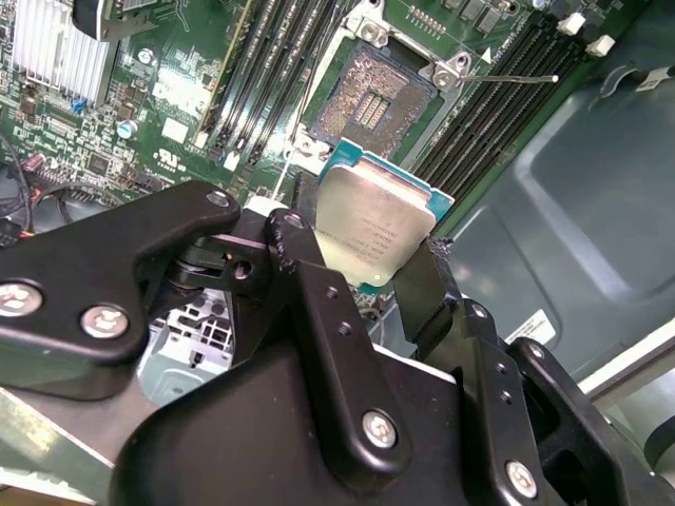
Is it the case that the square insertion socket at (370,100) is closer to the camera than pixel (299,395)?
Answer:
No
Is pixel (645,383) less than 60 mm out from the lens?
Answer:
No
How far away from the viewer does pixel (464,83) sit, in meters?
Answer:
Around 0.228 m.
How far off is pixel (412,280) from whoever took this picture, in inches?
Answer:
5.8 in from the camera.
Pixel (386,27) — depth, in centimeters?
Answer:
I'd estimate 21.1 cm.
